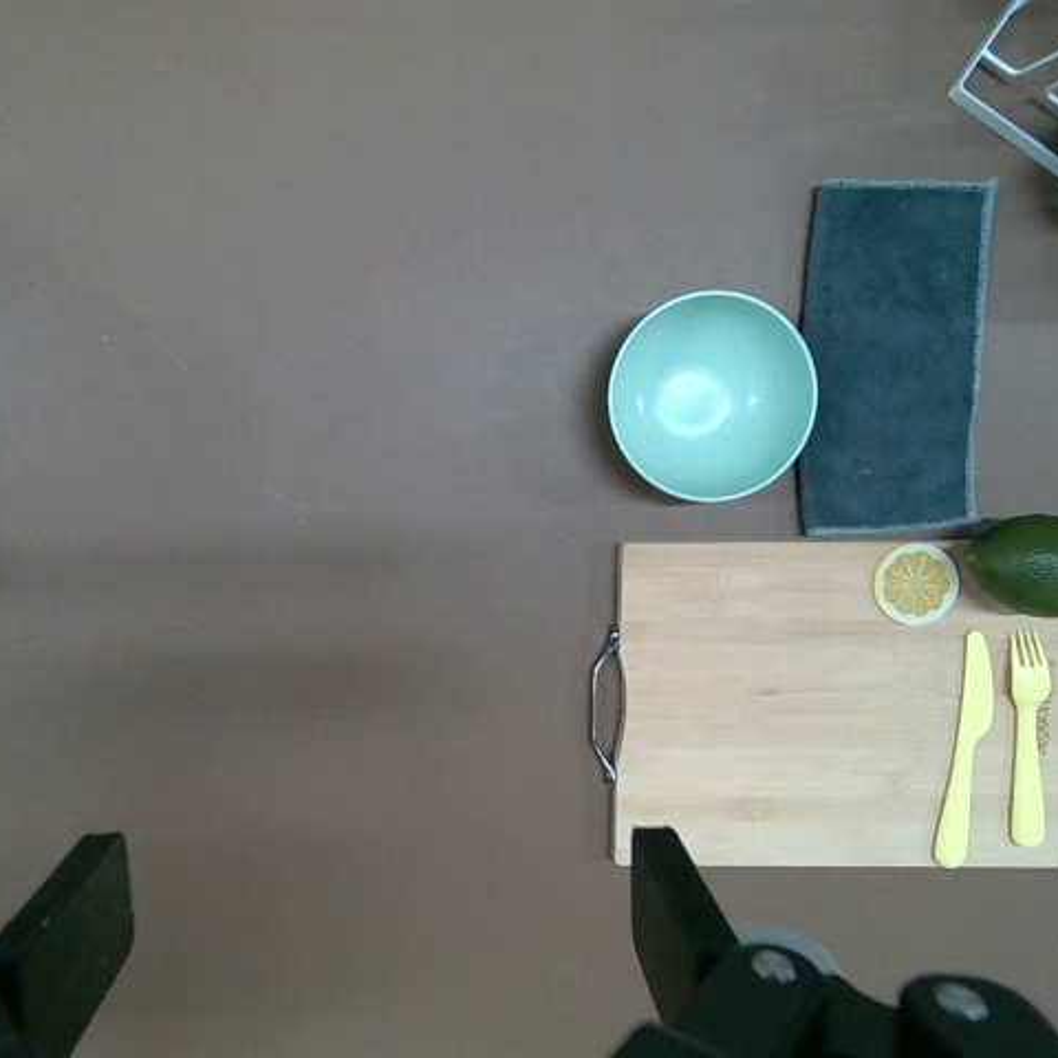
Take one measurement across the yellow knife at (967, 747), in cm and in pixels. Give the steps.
True size ≈ 16.6 cm
Edges: (949, 867), (984, 640)
Size in pixels = √((984 − 949)² + (867 − 640)²) = 230 px
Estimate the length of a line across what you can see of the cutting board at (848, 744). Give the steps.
True size ≈ 23.6 cm
Edges: (848, 866), (850, 542)
Size in pixels = √((850 − 848)² + (866 − 542)²) = 324 px
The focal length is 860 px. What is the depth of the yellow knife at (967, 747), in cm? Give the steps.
Distance from the camera = focal length × true size / size in pixels = 860 × 16.6 / 230 = 62.1 cm
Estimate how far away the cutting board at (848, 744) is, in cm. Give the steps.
Distance from the camera = focal length × true size / size in pixels = 860 × 23.6 / 324 = 62.6 cm
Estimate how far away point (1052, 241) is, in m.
0.579
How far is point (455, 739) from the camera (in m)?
0.619
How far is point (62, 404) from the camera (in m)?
0.601
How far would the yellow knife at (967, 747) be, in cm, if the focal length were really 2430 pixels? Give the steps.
Distance from the camera = focal length × true size / size in pixels = 2430 × 16.6 / 230 = 175.4 cm
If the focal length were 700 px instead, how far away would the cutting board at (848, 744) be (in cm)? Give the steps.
Distance from the camera = focal length × true size / size in pixels = 700 × 23.6 / 324 = 51.0 cm
